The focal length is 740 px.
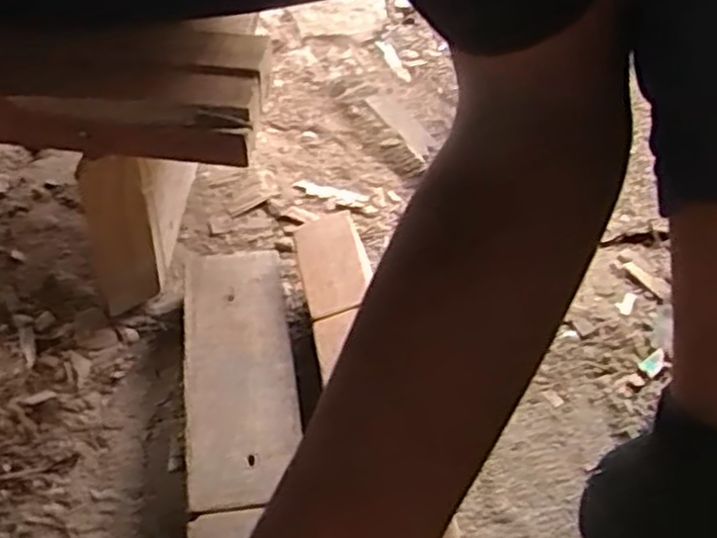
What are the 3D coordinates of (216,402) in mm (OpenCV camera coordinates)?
(-70, 65, 363)

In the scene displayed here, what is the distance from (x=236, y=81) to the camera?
35.3cm

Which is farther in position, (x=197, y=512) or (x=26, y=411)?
(x=26, y=411)

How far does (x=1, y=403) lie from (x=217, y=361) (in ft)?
0.369

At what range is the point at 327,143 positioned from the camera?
1.928 feet

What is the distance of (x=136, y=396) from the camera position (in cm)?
40.4

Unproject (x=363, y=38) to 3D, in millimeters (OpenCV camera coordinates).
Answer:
(5, -218, 699)

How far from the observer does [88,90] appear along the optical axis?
33.6cm

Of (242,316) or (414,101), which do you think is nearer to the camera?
(242,316)

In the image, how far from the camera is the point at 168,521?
370mm

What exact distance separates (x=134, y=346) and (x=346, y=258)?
0.434 feet

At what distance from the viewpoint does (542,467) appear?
37.5 centimetres

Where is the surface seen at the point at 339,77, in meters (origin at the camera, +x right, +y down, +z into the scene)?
(-0.016, -0.168, 0.649)

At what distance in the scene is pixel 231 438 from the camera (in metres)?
0.352

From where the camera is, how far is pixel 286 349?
387 mm

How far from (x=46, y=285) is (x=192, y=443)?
0.511ft

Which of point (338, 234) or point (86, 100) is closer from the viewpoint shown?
point (86, 100)

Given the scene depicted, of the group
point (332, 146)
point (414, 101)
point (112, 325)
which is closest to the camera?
point (112, 325)

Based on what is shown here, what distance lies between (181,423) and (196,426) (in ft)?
0.155

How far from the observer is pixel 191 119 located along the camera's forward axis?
0.334 metres

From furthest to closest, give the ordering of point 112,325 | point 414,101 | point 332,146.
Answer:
point 414,101
point 332,146
point 112,325

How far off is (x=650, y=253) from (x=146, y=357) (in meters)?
0.342

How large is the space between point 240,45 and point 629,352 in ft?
0.885
